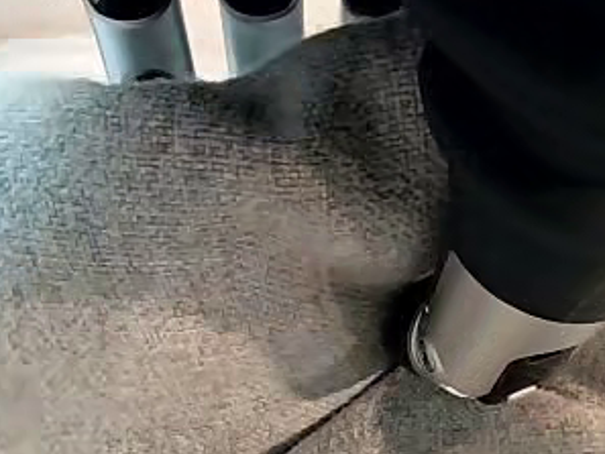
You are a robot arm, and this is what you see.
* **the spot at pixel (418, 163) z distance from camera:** 79 millimetres
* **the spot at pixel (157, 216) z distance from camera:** 78 millimetres
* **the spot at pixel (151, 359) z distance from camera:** 81 millimetres
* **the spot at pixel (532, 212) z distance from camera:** 69 millimetres
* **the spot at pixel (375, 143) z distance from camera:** 80 millimetres
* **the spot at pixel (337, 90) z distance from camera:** 83 millimetres
